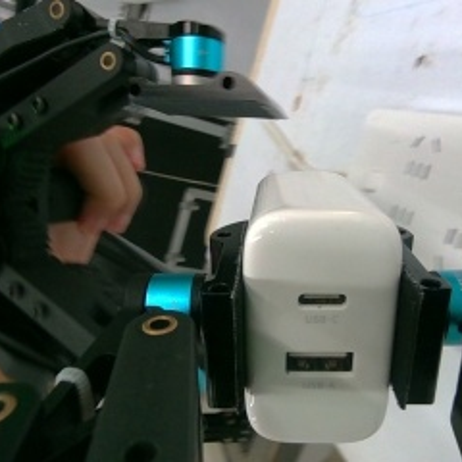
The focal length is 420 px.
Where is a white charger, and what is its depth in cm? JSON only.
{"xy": [322, 264], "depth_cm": 8.0}
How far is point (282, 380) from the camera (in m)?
0.087
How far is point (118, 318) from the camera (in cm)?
8.1
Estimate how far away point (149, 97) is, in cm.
13.4
